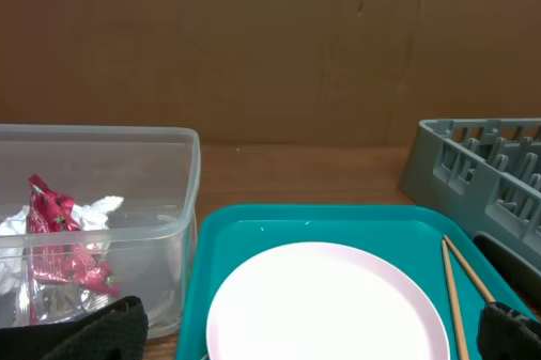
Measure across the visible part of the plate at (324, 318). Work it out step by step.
Physical size ≈ 18.7 cm
Edge pixels: (209, 313), (437, 313)
Size in the image = 437 − 209 = 228 px
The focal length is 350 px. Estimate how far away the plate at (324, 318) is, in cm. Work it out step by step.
Depth = focal length × physical size / size in the image = 350 × 18.7 / 228 = 28.7 cm
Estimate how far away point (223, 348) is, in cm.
24.9
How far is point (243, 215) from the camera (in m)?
0.40
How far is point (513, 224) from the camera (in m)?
0.36
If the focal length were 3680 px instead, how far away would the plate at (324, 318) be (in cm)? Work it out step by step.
Depth = focal length × physical size / size in the image = 3680 × 18.7 / 228 = 301.8 cm
